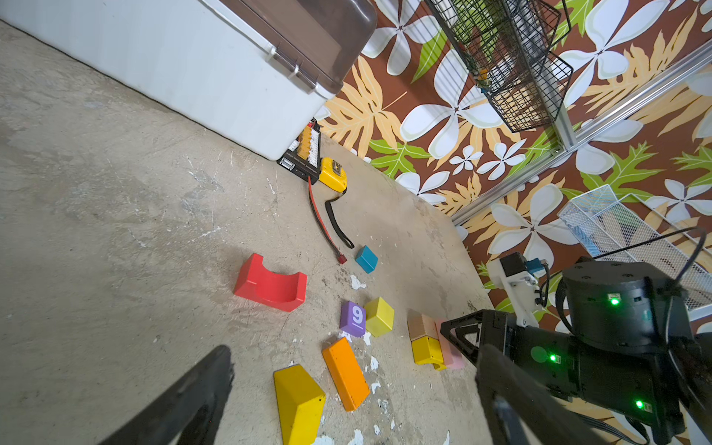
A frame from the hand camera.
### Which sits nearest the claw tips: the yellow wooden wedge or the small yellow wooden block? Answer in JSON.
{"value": "yellow wooden wedge"}

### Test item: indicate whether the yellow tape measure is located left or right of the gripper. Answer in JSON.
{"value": "left"}

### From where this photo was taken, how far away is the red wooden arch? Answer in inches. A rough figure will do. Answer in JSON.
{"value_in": 10}

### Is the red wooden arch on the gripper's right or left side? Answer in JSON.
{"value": "left"}

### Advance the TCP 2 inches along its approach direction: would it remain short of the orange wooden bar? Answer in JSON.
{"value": true}

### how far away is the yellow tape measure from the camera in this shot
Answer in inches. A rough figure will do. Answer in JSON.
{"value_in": 17}

